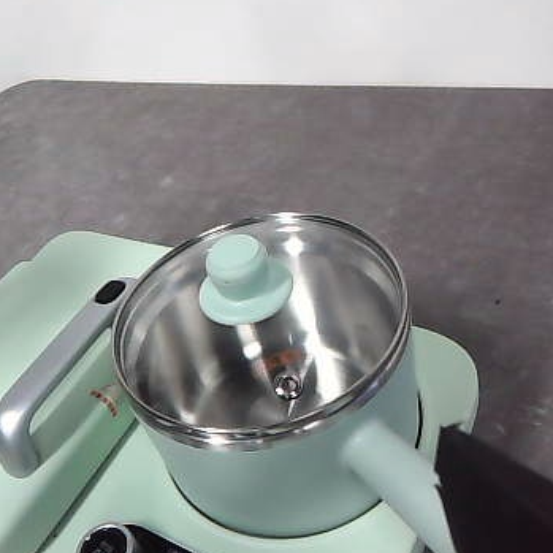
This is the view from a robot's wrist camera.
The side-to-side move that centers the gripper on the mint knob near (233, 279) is 2 cm right.
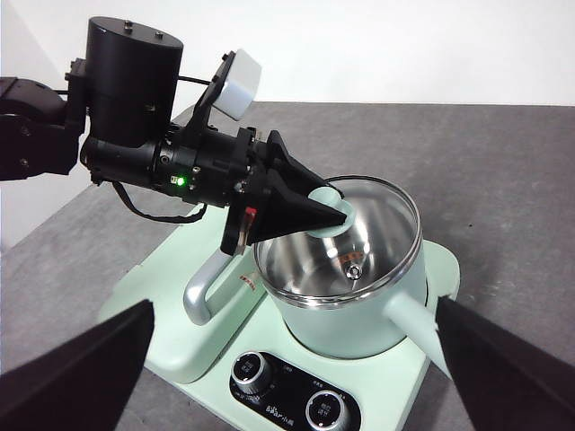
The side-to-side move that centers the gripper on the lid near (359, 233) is 6 cm right.
